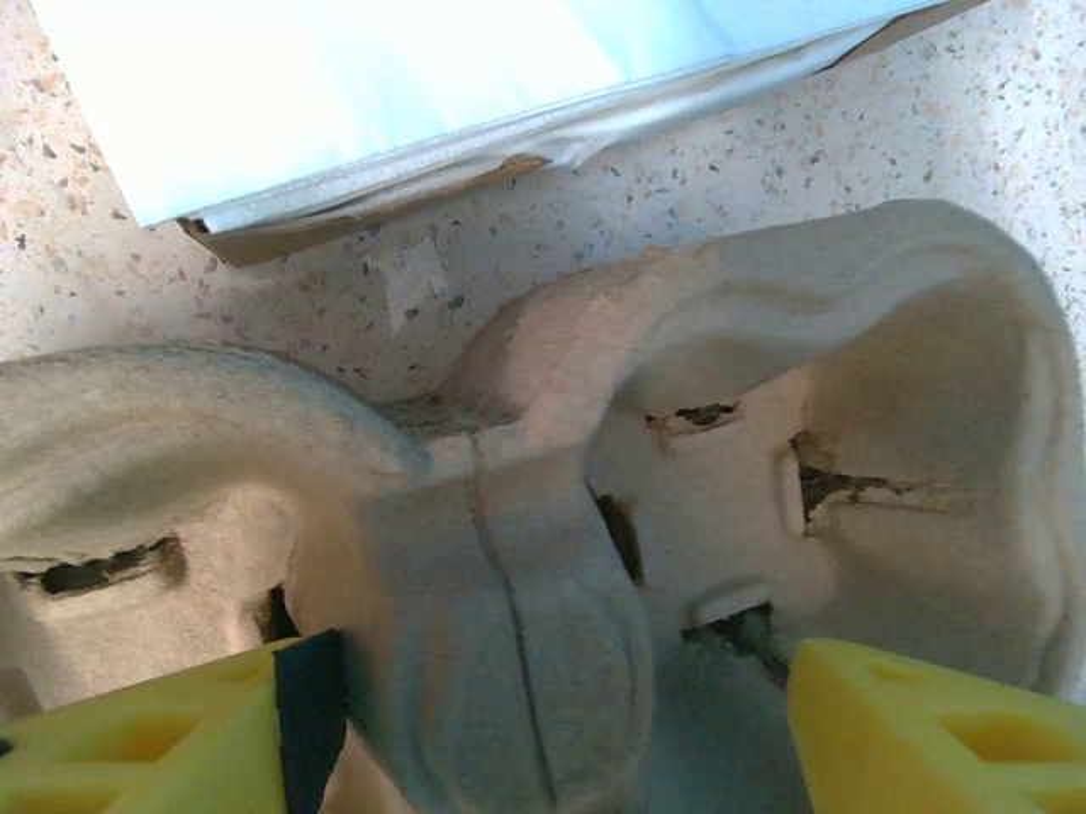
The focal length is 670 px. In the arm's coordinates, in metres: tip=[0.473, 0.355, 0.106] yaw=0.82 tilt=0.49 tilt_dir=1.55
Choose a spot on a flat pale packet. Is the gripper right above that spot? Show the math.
Flat pale packet: pixel (425, 102)
Spot straight below the gripper: (555, 660)
Gap right in the picture ≈ -0.010 m
Gap up in the picture ≈ 0.081 m
Picture right, in the arm's axes = (cos(yaw), sin(yaw)) = (cos(0.82), sin(0.82)) = (0.682, 0.731)
Picture up, in the arm's axes = (-sin(yaw), cos(yaw)) = (-0.731, 0.682)
Move = gap right × picture right + gap up × picture up = -0.010 × (0.682, 0.731) + 0.081 × (-0.731, 0.682) = (-0.066, 0.048) m
Target = tip + move = (0.473, 0.355) + (-0.066, 0.048) = (0.407, 0.403) m
Distance to move = √((-0.066)² + 0.048²) = 0.082 m
Lined up (within 0.02 m)? 0.082 ≥ 0.02, so no
